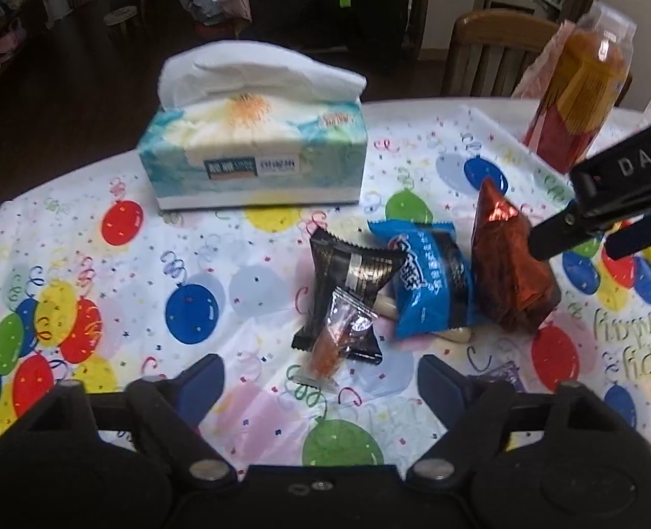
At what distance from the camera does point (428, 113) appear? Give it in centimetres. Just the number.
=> 37.4
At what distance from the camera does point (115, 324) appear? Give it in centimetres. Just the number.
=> 23.7
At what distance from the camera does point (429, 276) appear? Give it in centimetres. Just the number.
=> 23.1
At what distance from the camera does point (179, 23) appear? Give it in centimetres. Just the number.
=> 211.0
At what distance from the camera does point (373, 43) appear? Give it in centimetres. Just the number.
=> 152.6
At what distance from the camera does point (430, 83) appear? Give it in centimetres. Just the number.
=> 166.9
